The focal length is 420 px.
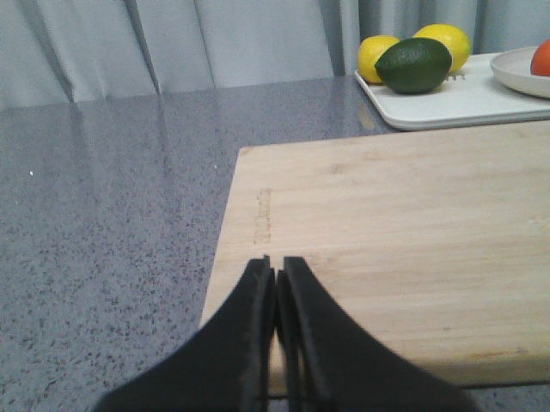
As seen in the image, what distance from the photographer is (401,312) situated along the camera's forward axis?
18.3 cm

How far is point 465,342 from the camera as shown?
166 mm

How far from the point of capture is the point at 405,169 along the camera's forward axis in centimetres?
30.5

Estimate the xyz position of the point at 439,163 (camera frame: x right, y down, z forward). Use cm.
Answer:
(11.9, -1.8, 30.8)

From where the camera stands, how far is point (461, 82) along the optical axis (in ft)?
1.763

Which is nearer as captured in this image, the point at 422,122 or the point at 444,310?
the point at 444,310

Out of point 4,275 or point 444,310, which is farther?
point 4,275

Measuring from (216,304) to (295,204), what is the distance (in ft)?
0.317

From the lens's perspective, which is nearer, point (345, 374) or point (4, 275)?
point (345, 374)

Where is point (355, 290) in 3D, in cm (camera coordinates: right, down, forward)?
(3.7, 4.7, 19.7)

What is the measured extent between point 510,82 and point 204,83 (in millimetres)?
408

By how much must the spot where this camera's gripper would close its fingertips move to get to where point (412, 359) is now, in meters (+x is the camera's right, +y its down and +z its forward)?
(0.052, 0.032, 0.045)

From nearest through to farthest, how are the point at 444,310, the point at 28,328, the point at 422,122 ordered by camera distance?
1. the point at 444,310
2. the point at 28,328
3. the point at 422,122

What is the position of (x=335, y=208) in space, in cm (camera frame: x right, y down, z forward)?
(3.8, 1.2, 26.5)

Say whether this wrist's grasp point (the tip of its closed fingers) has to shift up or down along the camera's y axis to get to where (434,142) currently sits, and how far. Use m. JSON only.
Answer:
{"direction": "up", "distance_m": 0.070}

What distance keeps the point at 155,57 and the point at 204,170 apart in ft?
1.038

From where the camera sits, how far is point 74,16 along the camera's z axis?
23.17 inches

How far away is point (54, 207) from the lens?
0.345m

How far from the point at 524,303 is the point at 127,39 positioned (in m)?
0.590

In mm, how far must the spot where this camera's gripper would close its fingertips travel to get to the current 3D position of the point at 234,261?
112

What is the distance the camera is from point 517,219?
0.236 meters

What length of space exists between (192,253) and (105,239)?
0.070m

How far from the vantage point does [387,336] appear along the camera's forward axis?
172 millimetres

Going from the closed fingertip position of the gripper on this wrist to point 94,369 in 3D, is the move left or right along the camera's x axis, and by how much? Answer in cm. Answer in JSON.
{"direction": "left", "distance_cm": 8.1}

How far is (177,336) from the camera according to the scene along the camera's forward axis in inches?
8.09

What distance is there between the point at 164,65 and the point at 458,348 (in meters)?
0.572

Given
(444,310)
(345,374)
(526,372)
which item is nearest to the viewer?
(345,374)
